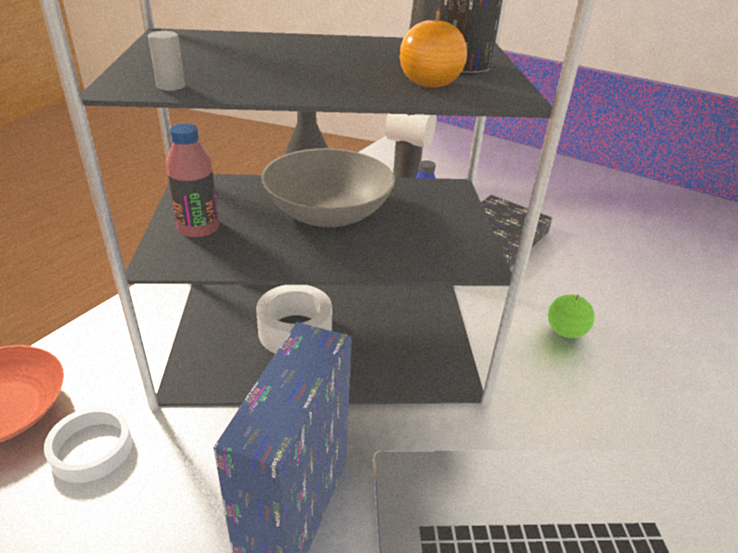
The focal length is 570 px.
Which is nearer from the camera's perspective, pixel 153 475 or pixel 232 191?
pixel 153 475

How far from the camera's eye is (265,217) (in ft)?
2.45

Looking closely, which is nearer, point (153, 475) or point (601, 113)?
point (153, 475)

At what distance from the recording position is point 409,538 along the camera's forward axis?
0.61 meters

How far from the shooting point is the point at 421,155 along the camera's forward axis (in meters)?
1.18

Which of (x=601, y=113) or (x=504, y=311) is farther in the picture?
(x=601, y=113)

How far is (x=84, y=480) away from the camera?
65.2cm

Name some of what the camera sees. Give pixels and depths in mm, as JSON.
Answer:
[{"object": "bottle", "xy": [191, 182], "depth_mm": 659}, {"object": "bowl", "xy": [327, 185], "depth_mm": 804}]

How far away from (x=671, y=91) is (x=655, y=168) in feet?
0.59

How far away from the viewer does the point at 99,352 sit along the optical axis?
2.691 feet

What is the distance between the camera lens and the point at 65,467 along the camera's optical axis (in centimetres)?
64.0

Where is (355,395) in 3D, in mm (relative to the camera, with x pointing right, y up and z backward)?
(-18, -161, -771)

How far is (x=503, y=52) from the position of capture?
0.70 meters

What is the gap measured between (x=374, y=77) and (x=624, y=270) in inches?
26.71

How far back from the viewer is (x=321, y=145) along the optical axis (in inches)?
36.92

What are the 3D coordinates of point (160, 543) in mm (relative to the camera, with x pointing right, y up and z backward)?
(-219, -280, -601)

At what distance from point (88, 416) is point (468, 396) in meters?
0.49

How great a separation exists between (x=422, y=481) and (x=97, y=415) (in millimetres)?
406
